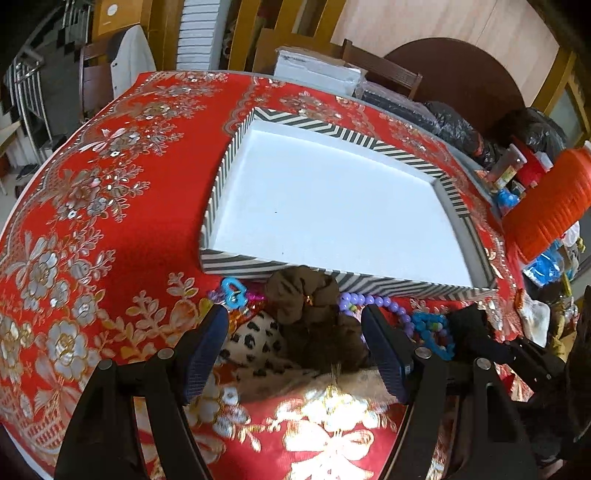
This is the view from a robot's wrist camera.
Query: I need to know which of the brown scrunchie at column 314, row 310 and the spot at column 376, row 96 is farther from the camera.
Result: the spot at column 376, row 96
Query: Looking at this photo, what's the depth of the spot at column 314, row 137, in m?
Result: 0.294 metres
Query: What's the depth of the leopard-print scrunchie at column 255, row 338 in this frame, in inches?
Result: 5.4 inches
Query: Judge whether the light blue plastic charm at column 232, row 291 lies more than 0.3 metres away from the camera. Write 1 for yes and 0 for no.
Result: 0
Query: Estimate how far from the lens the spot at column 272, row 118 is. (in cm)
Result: 27.0 centimetres
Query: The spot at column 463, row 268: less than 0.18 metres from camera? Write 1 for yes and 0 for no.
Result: 0
